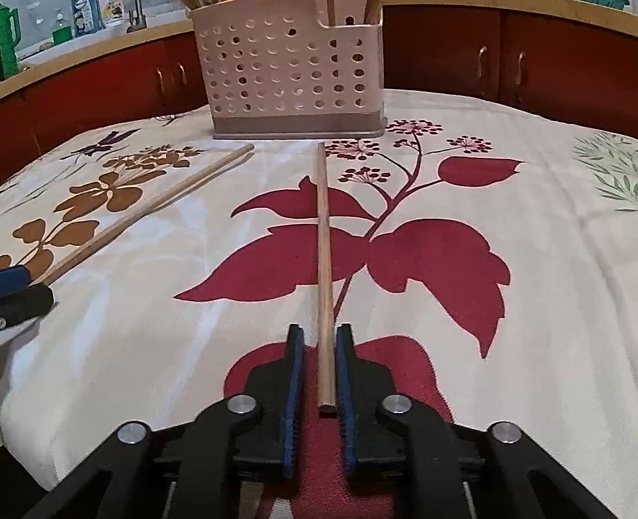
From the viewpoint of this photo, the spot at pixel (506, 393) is 0.105 m away.
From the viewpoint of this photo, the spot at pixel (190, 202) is 0.242 m away.
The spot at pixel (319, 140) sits 0.318 m from the camera.
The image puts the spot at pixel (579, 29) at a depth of 0.382 m.
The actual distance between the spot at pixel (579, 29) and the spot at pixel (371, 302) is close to 0.633 m.
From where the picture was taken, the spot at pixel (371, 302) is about 0.149 m away.
